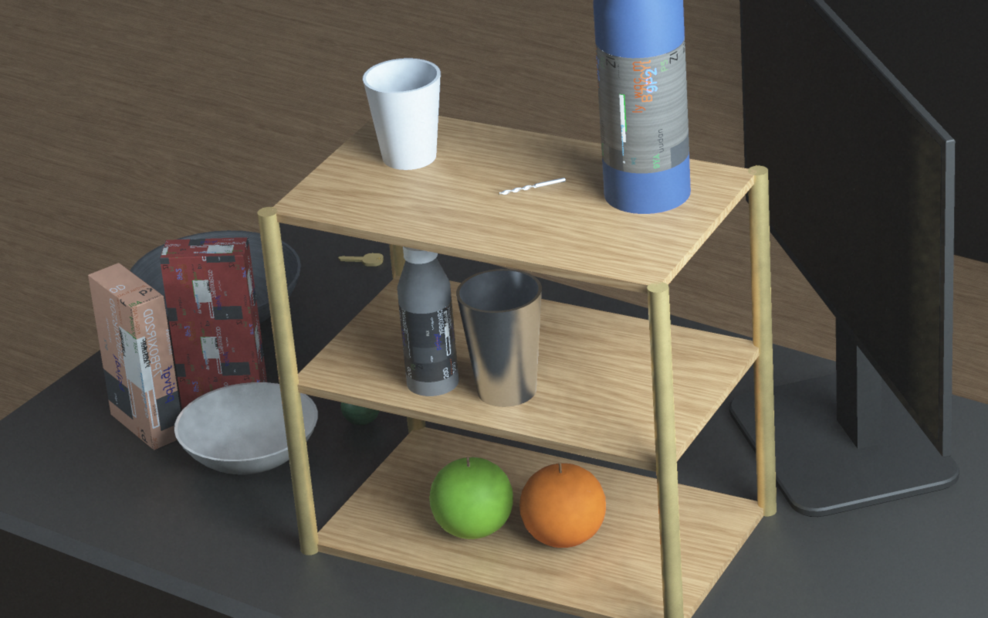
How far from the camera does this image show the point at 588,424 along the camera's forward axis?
2567 mm

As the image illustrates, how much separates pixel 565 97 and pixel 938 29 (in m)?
0.997

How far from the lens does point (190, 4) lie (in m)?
6.003

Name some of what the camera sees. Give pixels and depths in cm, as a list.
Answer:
- bowl (240, 428): 293.6 cm
- monitor (858, 256): 267.2 cm

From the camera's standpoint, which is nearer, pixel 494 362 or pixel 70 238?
pixel 494 362

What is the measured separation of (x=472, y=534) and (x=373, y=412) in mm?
254

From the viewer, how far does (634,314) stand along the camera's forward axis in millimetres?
3086

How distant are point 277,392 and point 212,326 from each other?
0.095 meters

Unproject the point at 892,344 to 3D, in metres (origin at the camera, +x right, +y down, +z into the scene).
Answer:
(0.361, 0.032, 2.629)

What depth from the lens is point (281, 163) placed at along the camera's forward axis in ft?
17.607

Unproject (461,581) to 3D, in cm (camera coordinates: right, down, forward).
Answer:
(-3.0, 25.2, 268.6)

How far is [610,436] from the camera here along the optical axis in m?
2.547

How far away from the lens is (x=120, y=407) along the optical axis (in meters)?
2.958

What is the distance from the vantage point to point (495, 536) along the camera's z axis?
2.740 meters

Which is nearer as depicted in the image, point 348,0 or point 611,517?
point 611,517

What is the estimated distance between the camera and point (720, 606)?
8.647 ft

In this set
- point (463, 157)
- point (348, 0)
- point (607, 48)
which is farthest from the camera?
point (348, 0)

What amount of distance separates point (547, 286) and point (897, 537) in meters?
0.593
